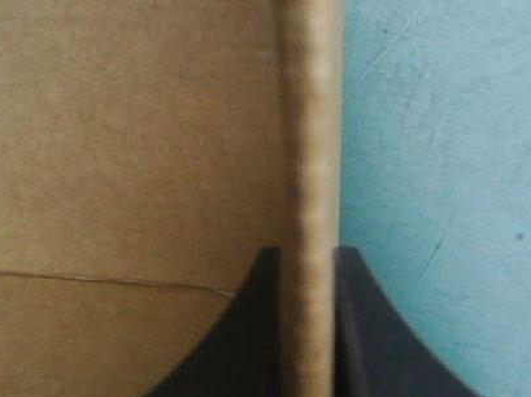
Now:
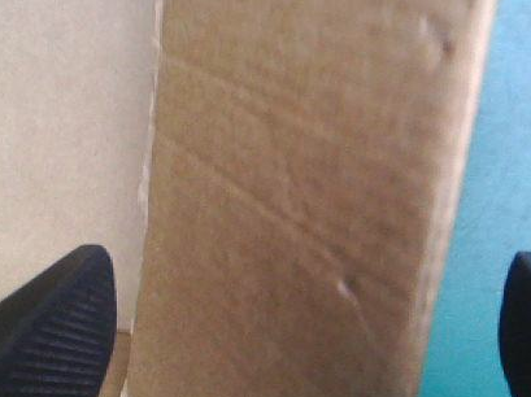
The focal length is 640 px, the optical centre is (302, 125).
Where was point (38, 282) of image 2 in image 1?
on the gripper
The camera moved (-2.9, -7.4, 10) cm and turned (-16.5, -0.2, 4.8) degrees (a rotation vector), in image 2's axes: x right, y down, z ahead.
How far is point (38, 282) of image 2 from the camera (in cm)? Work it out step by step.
Same point in image 1: it moves with the camera, so can't triangulate
Depth: about 10.1 cm
